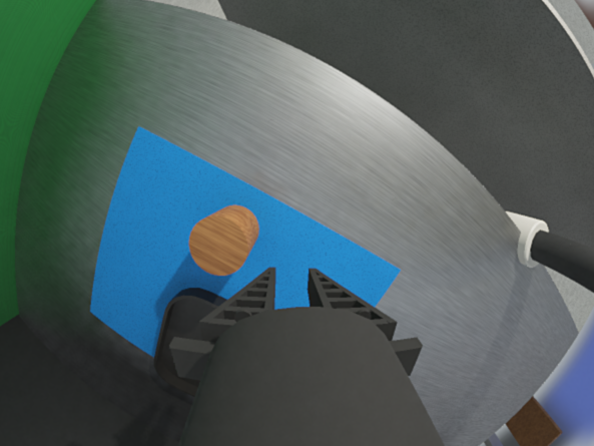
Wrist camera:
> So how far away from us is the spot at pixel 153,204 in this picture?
About 31 cm.
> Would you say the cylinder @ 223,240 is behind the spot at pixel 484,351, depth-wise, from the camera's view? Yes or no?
No.
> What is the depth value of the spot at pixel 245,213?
About 28 cm.
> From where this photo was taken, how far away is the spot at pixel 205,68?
About 27 cm.
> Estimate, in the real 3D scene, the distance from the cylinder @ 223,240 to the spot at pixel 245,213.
About 6 cm.
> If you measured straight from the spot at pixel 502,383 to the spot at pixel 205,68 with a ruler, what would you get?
About 96 cm.
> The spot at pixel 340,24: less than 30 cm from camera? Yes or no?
No.
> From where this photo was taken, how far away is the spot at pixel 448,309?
About 35 cm.
